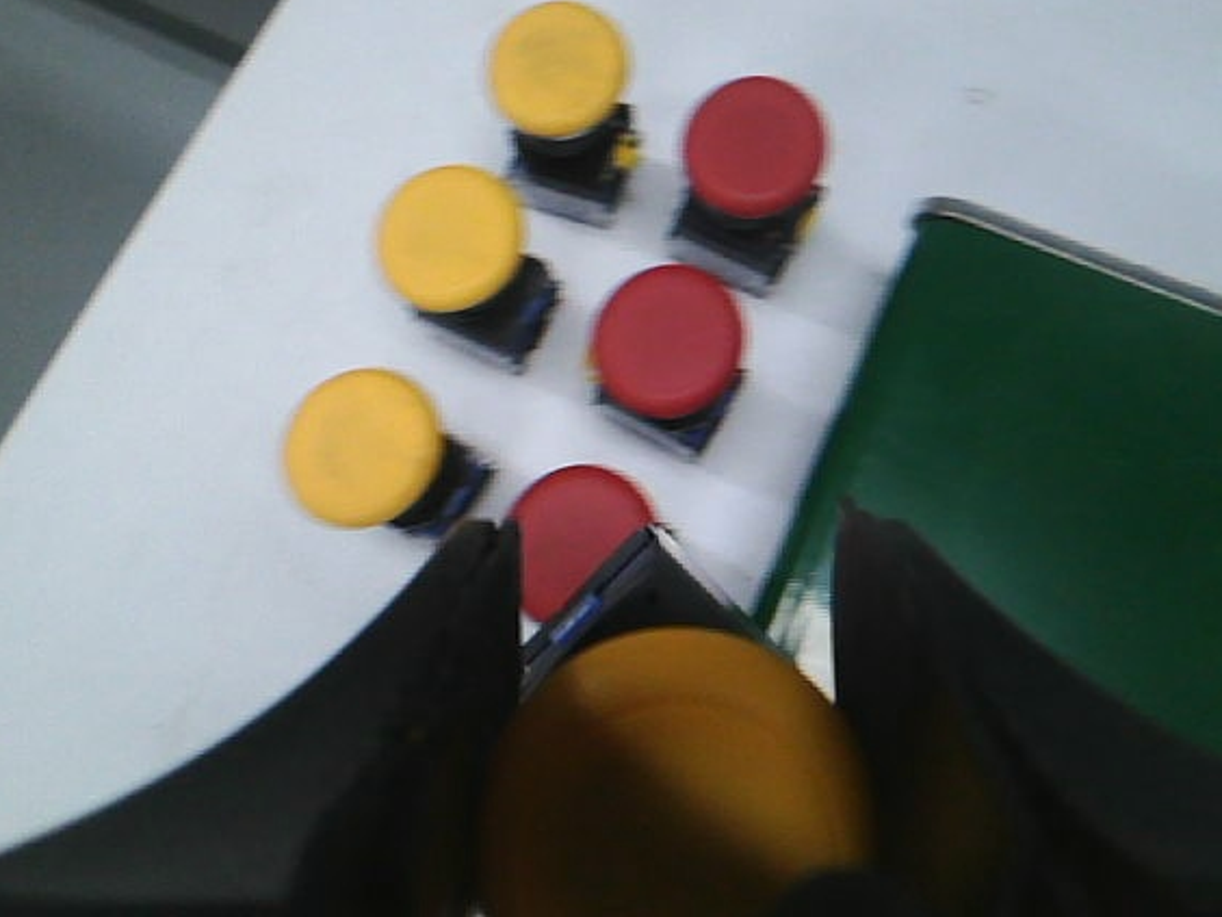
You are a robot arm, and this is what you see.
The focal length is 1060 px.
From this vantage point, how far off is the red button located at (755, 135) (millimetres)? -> 270
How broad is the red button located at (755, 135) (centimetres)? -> 3.5
